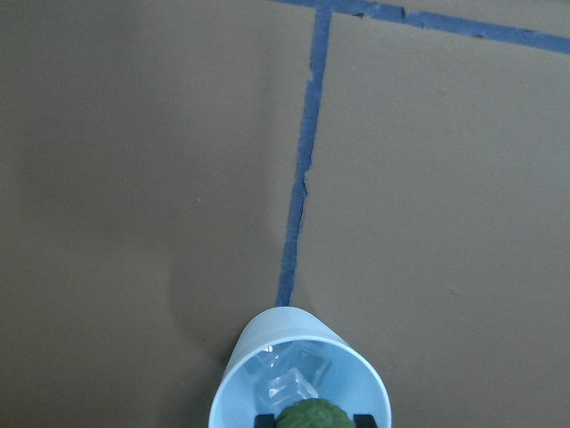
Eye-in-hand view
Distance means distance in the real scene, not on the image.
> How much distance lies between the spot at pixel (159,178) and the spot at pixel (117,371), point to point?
11.9 centimeters
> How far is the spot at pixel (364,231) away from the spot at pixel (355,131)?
6.1 centimeters
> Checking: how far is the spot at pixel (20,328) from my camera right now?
24.2 centimeters
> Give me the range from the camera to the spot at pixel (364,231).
25.6 centimeters
